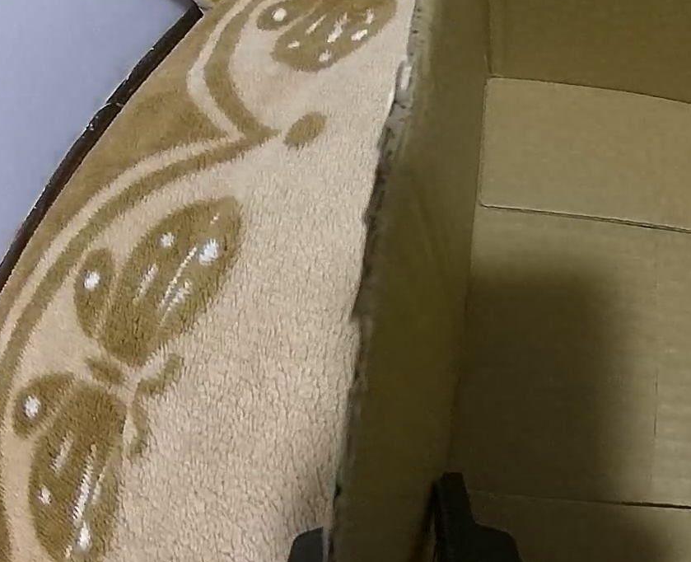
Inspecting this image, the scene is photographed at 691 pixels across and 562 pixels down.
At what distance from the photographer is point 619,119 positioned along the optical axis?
17.8cm

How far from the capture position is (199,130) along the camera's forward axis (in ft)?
0.917

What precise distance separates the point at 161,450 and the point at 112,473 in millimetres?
32

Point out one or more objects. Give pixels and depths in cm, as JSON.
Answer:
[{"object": "open cardboard box", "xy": [641, 332], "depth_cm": 14.4}]

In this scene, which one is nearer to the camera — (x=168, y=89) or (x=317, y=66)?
(x=317, y=66)

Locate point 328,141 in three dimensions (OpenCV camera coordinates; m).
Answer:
(-0.009, -0.066, 0.235)

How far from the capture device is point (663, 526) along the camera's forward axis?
0.386ft

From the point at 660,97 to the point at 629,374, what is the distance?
125mm

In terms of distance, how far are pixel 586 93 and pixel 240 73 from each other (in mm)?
203

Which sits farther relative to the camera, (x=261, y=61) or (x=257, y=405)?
(x=261, y=61)

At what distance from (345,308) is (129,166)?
185mm

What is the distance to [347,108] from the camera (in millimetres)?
243

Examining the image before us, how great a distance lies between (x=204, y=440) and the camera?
18.6 cm

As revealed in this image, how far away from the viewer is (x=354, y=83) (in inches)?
9.89

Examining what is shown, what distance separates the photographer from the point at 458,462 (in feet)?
0.472

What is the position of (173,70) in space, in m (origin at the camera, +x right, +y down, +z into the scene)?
(-0.127, -0.156, 0.335)

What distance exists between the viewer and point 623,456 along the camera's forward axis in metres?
0.131

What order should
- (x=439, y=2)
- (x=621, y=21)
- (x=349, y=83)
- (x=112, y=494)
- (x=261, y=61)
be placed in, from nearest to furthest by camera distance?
(x=439, y=2), (x=621, y=21), (x=112, y=494), (x=349, y=83), (x=261, y=61)
